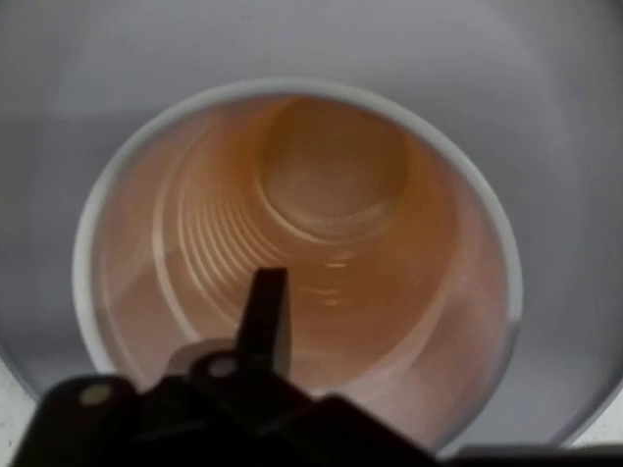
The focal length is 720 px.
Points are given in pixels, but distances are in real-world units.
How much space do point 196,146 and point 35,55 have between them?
0.102m

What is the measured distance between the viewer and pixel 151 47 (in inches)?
10.24

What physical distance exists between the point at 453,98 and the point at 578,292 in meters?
0.087

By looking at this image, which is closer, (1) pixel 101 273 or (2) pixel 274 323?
(2) pixel 274 323

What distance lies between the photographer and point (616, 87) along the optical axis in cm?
24.5

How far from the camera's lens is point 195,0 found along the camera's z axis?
254mm

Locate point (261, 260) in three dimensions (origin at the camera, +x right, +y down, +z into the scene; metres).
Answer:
(-0.017, 0.009, 0.243)

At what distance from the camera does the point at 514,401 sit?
283 millimetres

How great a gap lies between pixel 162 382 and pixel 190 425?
12 millimetres

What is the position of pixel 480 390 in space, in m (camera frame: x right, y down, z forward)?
(0.039, 0.036, 0.163)

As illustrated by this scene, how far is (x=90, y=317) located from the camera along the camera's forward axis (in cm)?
15.5

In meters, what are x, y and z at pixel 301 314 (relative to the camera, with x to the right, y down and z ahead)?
(-0.003, 0.025, 0.227)

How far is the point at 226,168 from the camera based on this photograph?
0.781ft

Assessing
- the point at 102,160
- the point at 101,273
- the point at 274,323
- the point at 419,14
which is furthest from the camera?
the point at 102,160

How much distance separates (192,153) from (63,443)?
0.353 ft

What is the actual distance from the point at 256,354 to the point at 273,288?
0.023 meters

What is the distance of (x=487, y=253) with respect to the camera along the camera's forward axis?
0.172 m

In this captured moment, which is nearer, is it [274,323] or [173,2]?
[274,323]

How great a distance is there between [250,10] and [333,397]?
0.607 feet

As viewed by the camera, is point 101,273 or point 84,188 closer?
point 101,273

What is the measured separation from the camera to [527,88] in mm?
251

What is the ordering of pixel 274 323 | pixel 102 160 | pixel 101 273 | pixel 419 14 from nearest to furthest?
pixel 274 323 → pixel 101 273 → pixel 419 14 → pixel 102 160

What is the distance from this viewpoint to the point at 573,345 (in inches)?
10.74
